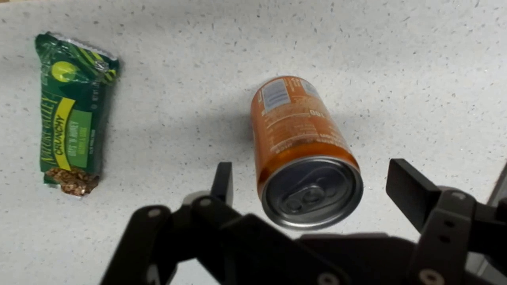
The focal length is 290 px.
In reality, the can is 2.0 inches wide.
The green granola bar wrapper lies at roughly 7.6 inches from the camera.
